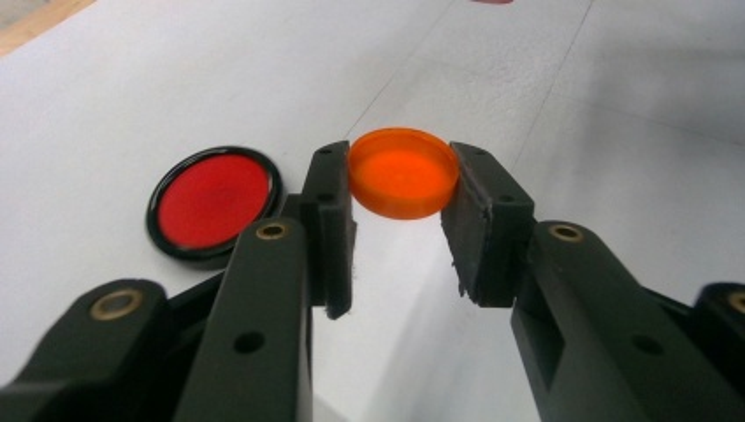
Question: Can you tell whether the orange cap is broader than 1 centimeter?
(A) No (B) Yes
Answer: B

